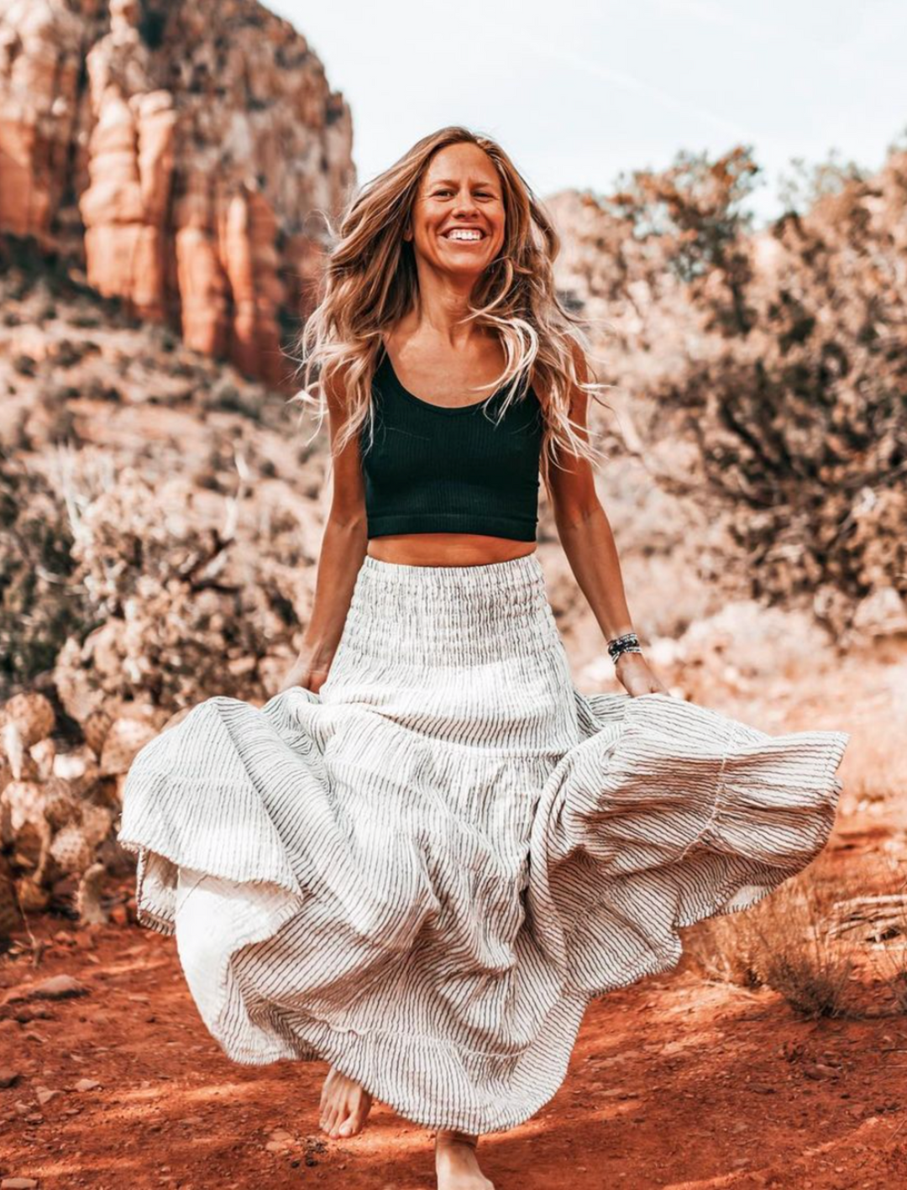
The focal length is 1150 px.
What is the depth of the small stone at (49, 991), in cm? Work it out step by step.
Endpoints: (0, 1001), (85, 986)
Physical size ~ 27.7 cm
Apparent size = sqrt((85 - 0)**2 + (1001 - 986)**2) = 86 px
Distance = focal length * physical size / apparent size = 1150 * 27.7 / 86 = 370.4 cm
